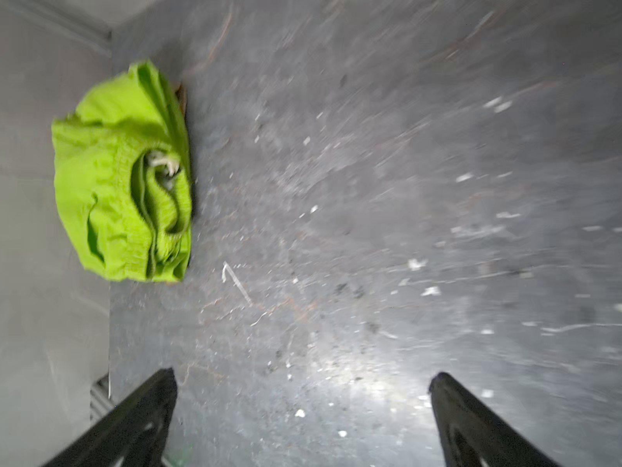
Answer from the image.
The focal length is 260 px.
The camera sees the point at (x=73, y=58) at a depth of 0.51 m.
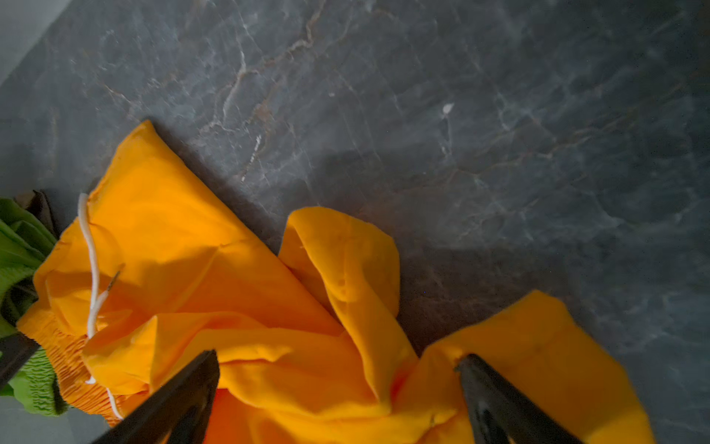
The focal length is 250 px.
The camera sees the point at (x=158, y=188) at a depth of 0.19 m.
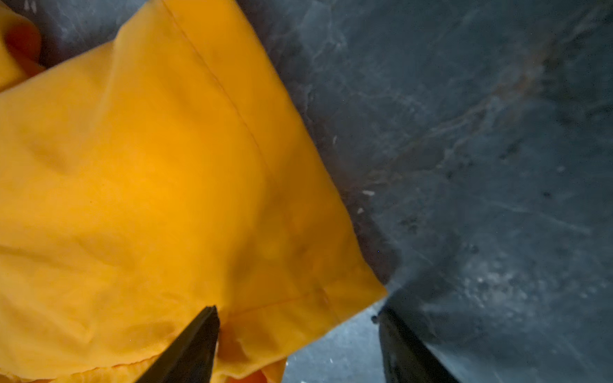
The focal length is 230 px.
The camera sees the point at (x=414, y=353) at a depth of 0.07 m.
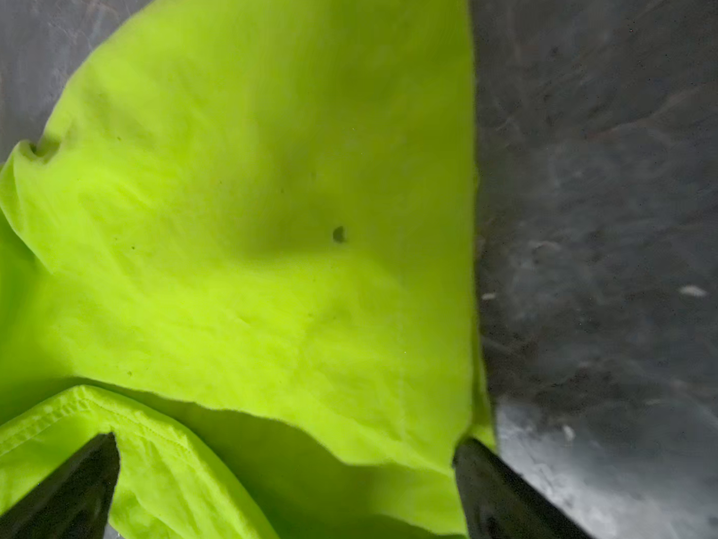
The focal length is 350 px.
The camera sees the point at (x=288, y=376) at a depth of 0.13 m.
